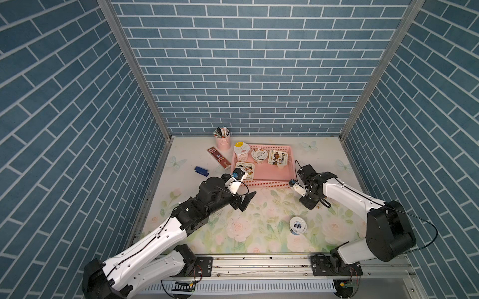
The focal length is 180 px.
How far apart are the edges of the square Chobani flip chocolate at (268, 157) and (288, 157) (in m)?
0.12
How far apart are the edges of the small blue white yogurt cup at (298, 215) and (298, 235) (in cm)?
8.0
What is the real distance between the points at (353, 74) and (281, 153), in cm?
55.2
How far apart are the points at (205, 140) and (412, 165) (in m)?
1.07
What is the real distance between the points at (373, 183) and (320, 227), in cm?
39.7
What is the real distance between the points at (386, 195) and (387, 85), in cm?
53.0
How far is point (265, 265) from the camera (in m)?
0.77
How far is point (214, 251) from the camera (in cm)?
79.4
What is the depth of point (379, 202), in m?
0.49
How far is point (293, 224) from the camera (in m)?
0.80
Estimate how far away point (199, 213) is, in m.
0.53
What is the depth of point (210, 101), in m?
1.06
